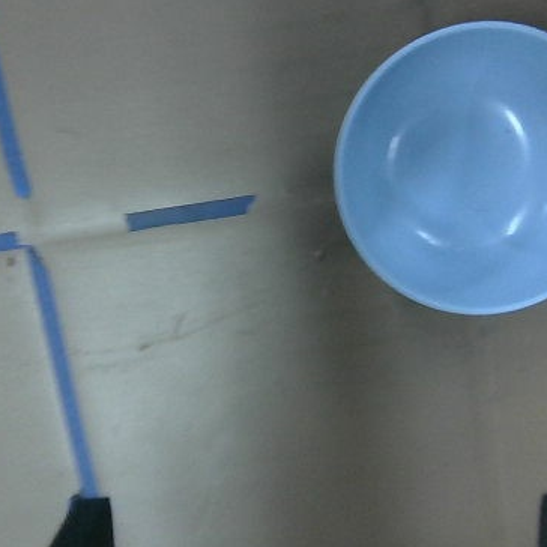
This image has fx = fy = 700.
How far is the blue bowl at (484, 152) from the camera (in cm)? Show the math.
Real size: about 12.7 cm
Edge pixels: (483, 23), (483, 313)
Apparent size = 313 - 23 = 290 px
Depth = focal length * real size / apparent size = 700 * 12.7 / 290 = 30.7 cm
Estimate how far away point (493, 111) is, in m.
0.32
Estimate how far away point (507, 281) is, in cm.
32.0
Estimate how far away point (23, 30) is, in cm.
34.2
